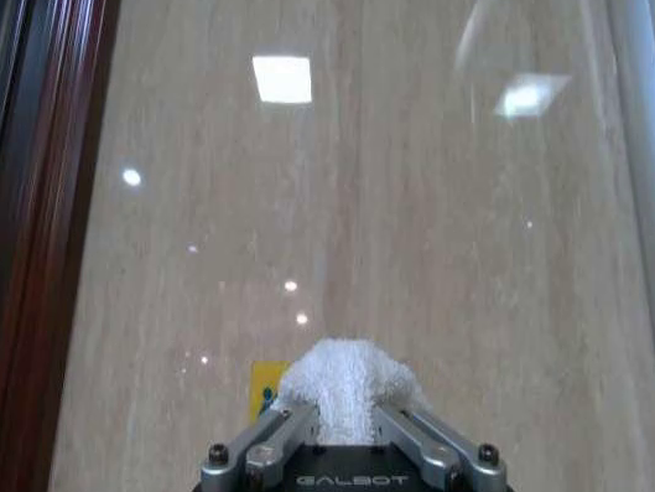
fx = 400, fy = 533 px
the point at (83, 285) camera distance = 34.1 centimeters
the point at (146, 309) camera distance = 33.7 centimeters
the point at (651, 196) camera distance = 36.3 centimeters
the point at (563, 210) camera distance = 36.3 centimeters
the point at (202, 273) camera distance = 34.5 centimeters
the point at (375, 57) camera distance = 40.1 centimeters
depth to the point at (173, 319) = 33.5 centimeters
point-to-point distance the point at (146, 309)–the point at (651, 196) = 44.8 centimeters
